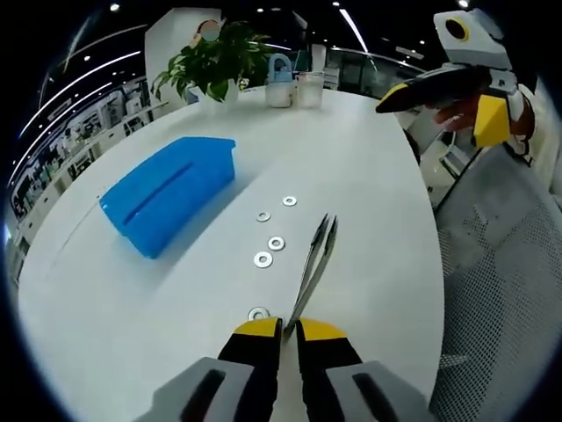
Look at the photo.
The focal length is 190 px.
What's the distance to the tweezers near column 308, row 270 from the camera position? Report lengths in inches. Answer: About 6 in from the camera.
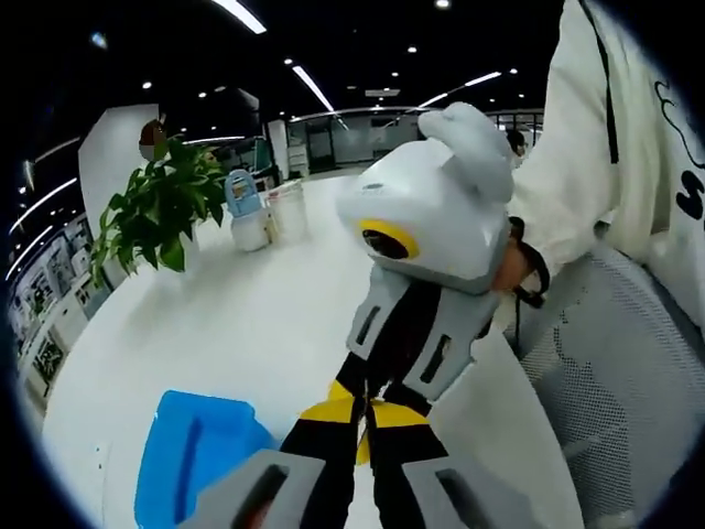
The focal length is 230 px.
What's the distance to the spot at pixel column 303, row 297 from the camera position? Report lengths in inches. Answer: About 14 in from the camera.
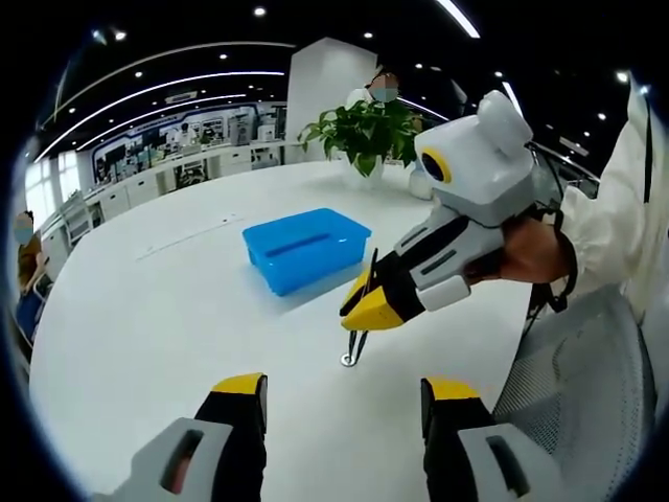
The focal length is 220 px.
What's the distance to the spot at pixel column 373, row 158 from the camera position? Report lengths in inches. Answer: About 23 in from the camera.
